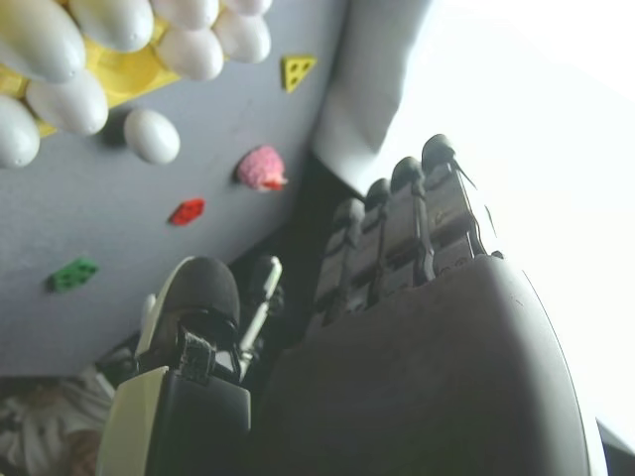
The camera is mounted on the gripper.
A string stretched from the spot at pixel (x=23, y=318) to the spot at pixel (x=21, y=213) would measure 21 centimeters.
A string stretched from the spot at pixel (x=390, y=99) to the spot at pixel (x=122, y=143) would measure 33 centimeters.
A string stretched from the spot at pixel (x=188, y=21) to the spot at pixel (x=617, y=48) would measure 35 centimeters.
